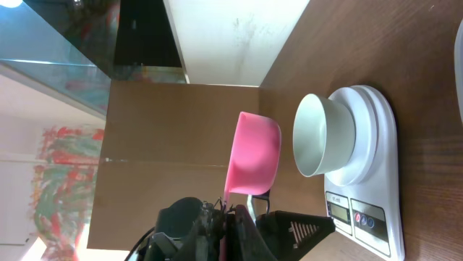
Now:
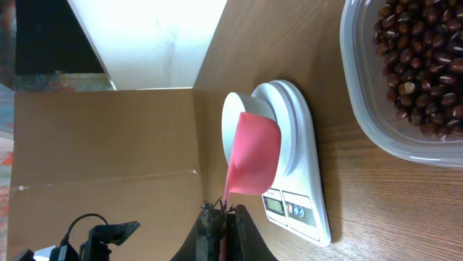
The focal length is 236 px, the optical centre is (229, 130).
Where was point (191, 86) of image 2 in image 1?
[258, 85]
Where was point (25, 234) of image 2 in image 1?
[107, 198]
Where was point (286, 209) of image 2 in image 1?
[352, 218]
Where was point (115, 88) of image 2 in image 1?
[188, 82]
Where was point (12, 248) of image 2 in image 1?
[97, 206]
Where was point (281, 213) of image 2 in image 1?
[346, 221]
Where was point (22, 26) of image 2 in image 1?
[122, 24]
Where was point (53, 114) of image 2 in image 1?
[137, 100]
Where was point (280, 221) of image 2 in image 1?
[343, 229]
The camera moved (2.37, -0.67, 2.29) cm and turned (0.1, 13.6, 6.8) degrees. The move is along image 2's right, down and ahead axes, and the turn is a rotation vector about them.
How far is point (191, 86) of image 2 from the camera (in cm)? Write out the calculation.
In image 1: (258, 85)
Lens distortion: small
With the camera's turn undone = (258, 85) rotated by (-0.1, -13.6, -6.8) degrees = (196, 86)
Disparity in x = 196 − 191 = 5 px, too small to triangulate
Estimated depth ≈ 116.6 cm
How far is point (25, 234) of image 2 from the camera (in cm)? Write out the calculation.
In image 1: (107, 198)
Lens distortion: small
With the camera's turn undone = (107, 198) rotated by (-0.1, -13.6, -6.8) degrees = (36, 230)
Disparity in x = 36 − 25 = 11 px
Pixels from centre = 36 − 229 = -193 px
Depth = (focal length × move right − pixels from centre × move ahead) / disparity = (236 × 2.37 − (-193) × 2.29) / 11 = (559.32 − (-441.97)) / 11 = 1001.29 / 11 = 91.0 cm
